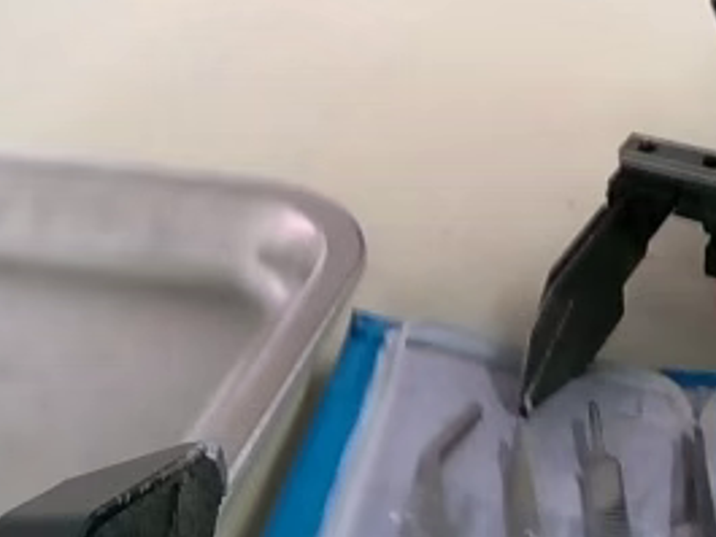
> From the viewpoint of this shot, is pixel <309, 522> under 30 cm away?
Yes.
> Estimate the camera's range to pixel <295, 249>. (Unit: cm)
32.3
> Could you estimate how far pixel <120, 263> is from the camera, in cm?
34.5
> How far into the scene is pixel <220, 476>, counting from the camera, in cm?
10.2
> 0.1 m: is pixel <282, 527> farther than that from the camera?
Yes.
